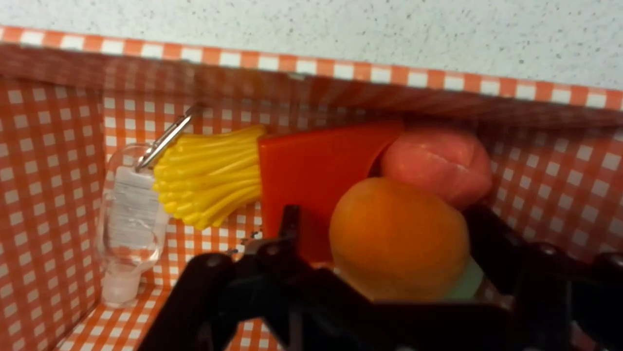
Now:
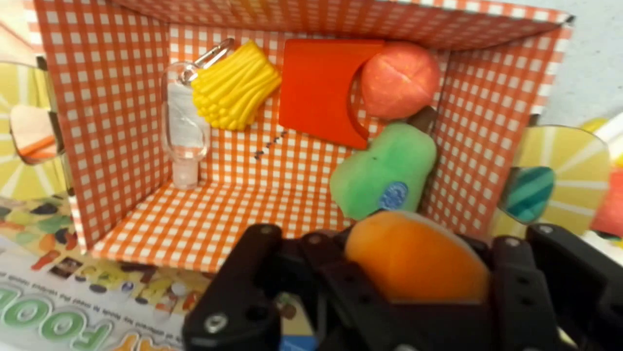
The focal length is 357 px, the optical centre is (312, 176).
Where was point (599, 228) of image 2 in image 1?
out of view
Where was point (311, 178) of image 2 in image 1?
hidden
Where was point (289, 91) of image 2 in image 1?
[273, 186]
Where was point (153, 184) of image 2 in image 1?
[84, 306]
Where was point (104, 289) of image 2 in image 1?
out of view
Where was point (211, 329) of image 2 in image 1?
on the gripper
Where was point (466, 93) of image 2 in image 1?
[510, 183]
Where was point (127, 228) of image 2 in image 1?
out of view
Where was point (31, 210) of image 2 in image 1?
out of view
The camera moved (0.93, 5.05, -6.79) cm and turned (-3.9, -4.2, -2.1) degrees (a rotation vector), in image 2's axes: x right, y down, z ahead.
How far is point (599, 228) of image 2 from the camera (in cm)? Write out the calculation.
Match in image 1: out of view, so can't triangulate
Depth: about 27.2 cm
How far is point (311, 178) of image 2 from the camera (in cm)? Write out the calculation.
Match in image 1: hidden, so can't triangulate
Depth: about 31.3 cm
